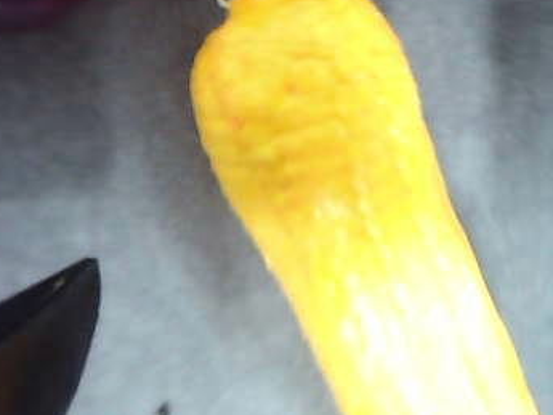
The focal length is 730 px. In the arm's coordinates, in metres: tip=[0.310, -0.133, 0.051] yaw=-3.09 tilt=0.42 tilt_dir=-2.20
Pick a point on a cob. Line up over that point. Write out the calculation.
Cob: pixel (351, 244)
Going straight down, the gripper lands at: (338, 270)
Gap right in the image ≈ 0.003 m
Gap up in the image ≈ 0.005 m
Image right, in the arm's axes = (cos(yaw), sin(yaw)) = (cos(-3.09), sin(-3.09)) = (-0.999, -0.052)
Image up, in the arm's axes = (-sin(yaw), cos(yaw)) = (0.052, -0.999)
Move = gap right * image right + gap up * image up = 0.003 * (-0.999, -0.052) + 0.005 * (0.052, -0.999) = (-0.003, -0.005) m
Goal = tip + move = (0.310, -0.133) + (-0.003, -0.005) = (0.307, -0.138) m
Length of the move = sqrt((-0.003)^2 + (-0.005)^2) = 0.006 m
Lined up to begin with (within 0.02 m)? 0.006 < 0.02, so yes
